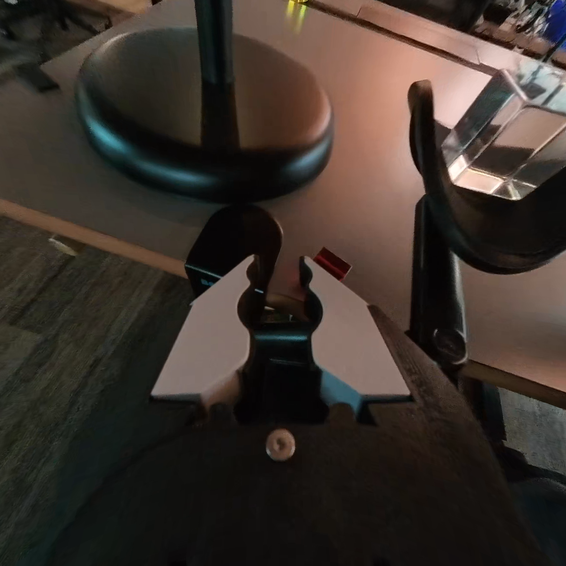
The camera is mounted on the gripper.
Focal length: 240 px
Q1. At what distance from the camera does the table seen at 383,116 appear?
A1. 30.9 cm, roughly.

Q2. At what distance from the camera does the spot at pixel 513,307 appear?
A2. 20.2 cm, roughly.

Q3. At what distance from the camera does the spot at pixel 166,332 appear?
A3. 8.2 cm, roughly.

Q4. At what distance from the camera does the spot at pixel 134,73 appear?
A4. 20.6 cm, roughly.

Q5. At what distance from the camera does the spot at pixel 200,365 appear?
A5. 7.1 cm, roughly.

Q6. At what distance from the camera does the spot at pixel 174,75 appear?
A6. 21.4 cm, roughly.

